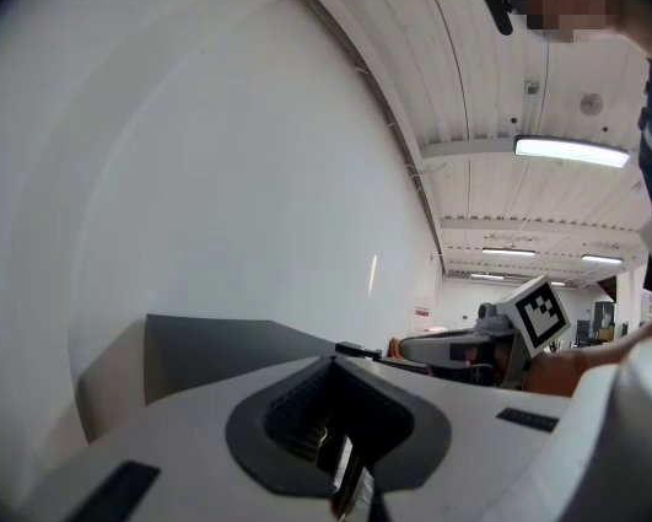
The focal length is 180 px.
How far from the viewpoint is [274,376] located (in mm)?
76

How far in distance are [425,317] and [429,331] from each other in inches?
7.45

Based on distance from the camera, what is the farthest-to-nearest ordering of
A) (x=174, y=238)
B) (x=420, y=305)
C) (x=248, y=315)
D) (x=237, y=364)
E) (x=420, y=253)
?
(x=420, y=253) → (x=420, y=305) → (x=248, y=315) → (x=174, y=238) → (x=237, y=364)

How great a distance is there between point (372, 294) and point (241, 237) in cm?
101.8

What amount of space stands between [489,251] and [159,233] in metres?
4.867

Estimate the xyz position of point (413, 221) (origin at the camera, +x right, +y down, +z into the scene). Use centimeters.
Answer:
(110.7, -50.7, 220.7)

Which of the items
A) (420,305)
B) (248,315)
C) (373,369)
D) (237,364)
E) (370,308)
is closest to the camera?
(373,369)

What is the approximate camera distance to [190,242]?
40.5 centimetres

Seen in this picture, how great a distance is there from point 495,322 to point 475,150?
6.991ft

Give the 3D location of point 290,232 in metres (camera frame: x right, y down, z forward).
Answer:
(-0.130, -0.104, 0.669)

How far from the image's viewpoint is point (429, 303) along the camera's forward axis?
2.280 metres

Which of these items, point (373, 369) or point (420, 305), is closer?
point (373, 369)

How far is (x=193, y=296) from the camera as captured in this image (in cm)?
41.2

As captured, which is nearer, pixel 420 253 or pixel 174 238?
pixel 174 238

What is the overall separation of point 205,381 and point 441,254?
553.5 centimetres

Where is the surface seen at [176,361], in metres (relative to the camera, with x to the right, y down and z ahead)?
(-0.195, 0.129, 0.183)

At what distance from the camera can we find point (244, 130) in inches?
19.16

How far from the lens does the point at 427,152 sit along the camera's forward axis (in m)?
1.685

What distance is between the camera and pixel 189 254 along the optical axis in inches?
15.88

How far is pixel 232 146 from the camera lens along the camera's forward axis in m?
0.464

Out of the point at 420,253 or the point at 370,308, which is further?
the point at 420,253

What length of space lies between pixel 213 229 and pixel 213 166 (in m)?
0.173

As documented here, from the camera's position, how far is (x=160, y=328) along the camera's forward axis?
26.8cm
